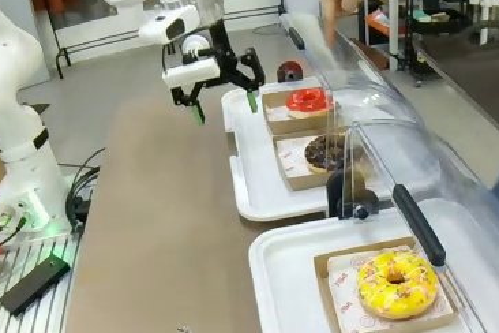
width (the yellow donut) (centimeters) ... 8.9
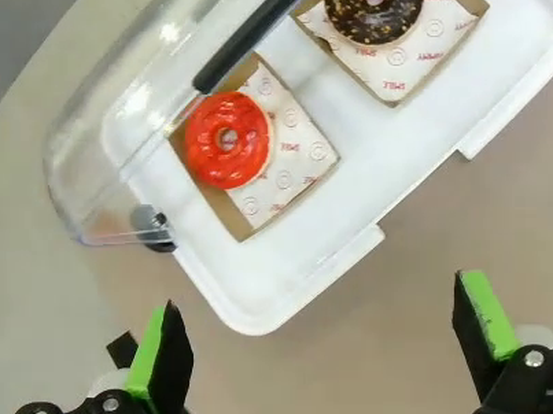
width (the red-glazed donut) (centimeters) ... 7.7
